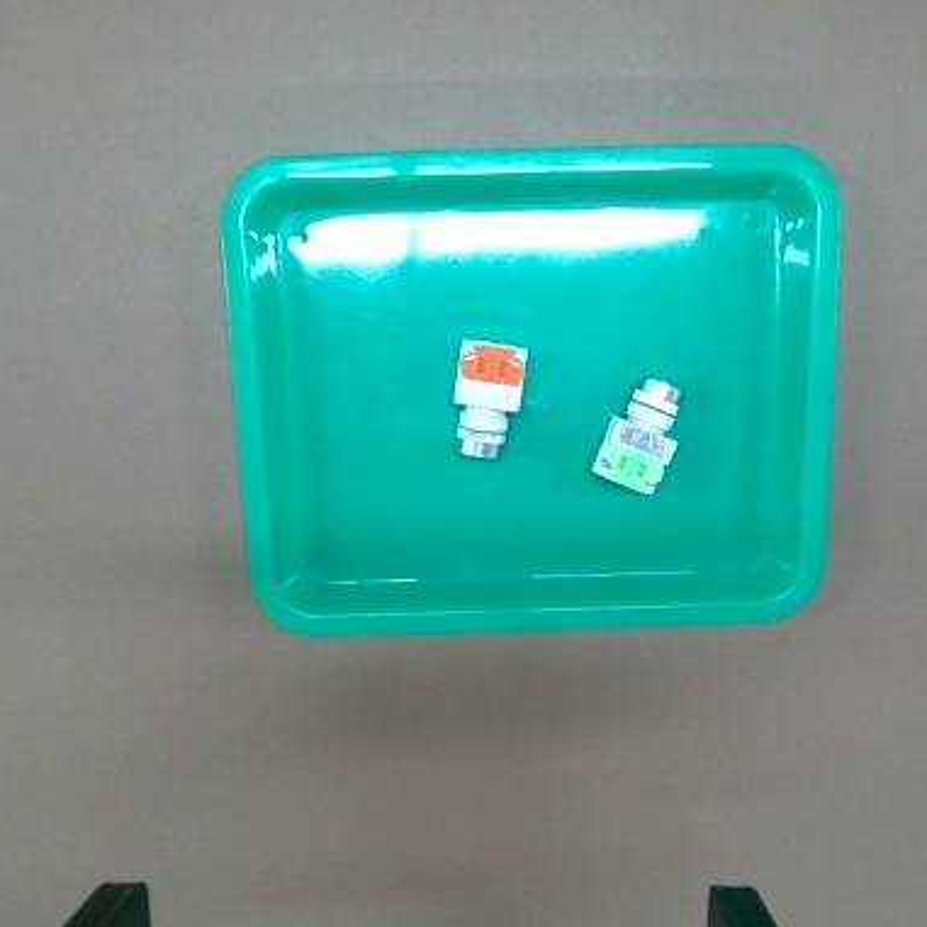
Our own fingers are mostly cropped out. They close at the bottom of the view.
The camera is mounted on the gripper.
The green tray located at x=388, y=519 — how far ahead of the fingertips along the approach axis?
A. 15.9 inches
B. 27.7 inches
A
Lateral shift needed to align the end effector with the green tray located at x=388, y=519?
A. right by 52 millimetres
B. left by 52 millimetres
B
